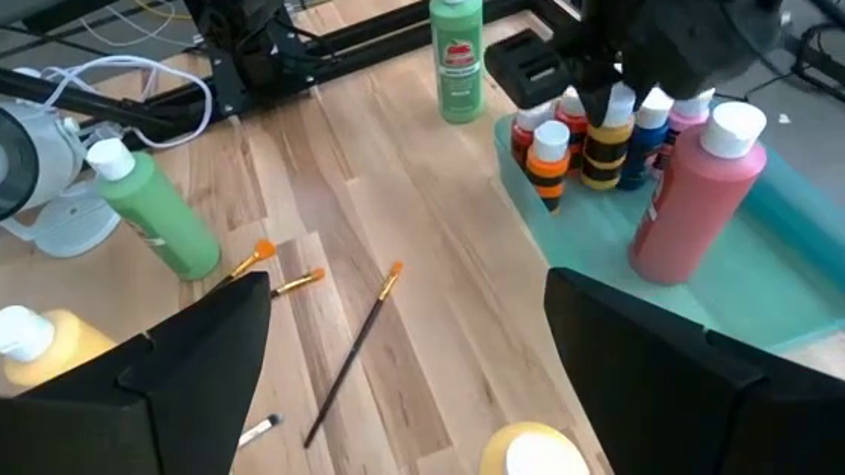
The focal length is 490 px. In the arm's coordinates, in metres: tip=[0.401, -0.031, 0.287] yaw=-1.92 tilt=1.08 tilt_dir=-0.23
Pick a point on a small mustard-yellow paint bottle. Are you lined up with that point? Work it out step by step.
Small mustard-yellow paint bottle: at (47, 344)
Going straight down, the gripper lands: below the picture
Gap right in the picture ~ -0.247 m
Gap up in the picture ~ 0.072 m
Picture right, in the arm's axes = (cos(yaw), sin(yaw)) = (cos(-1.92), sin(-1.92)) = (-0.342, -0.940)
Picture up, in the arm's axes = (-sin(yaw), cos(yaw)) = (0.940, -0.342)
Move = gap right * picture right + gap up * picture up = -0.247 * (-0.342, -0.940) + 0.072 * (0.940, -0.342) = (0.152, 0.208) m
Target = tip + move = (0.401, -0.031) + (0.152, 0.208) = (0.553, 0.177) m
Length of the move = sqrt(0.152**2 + 0.208**2) = 0.258 m
Lined up (within 0.02 m)? 0.258 >= 0.02, so no
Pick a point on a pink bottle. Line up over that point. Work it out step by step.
Pink bottle: at (718, 159)
Going straight down, the gripper lands: below the picture
Gap right in the picture ~ 0.169 m
Gap up in the picture ~ 0.154 m
Picture right, in the arm's axes = (cos(yaw), sin(yaw)) = (cos(-1.92), sin(-1.92)) = (-0.342, -0.940)
Picture up, in the arm's axes = (-sin(yaw), cos(yaw)) = (0.940, -0.342)
Move = gap right * picture right + gap up * picture up = 0.169 * (-0.342, -0.940) + 0.154 * (0.940, -0.342) = (0.087, -0.212) m
Target = tip + move = (0.401, -0.031) + (0.087, -0.212) = (0.488, -0.243) m
Length of the move = sqrt(0.087**2 + (-0.212)**2) = 0.229 m
Lined up before the move (within 0.02 m)? 0.229 >= 0.02, so no
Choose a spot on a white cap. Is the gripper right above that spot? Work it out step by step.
White cap: at (20, 332)
Going straight down, the gripper lands: below the picture
Gap right in the picture ~ -0.251 m
Gap up in the picture ~ 0.073 m
Picture right, in the arm's axes = (cos(yaw), sin(yaw)) = (cos(-1.92), sin(-1.92)) = (-0.342, -0.940)
Picture up, in the arm's axes = (-sin(yaw), cos(yaw)) = (0.940, -0.342)
Move = gap right * picture right + gap up * picture up = -0.251 * (-0.342, -0.940) + 0.073 * (0.940, -0.342) = (0.154, 0.211) m
Target = tip + move = (0.401, -0.031) + (0.154, 0.211) = (0.555, 0.180) m
Length of the move = sqrt(0.154**2 + 0.211**2) = 0.261 m
Lined up (within 0.02 m)? 0.261 >= 0.02, so no
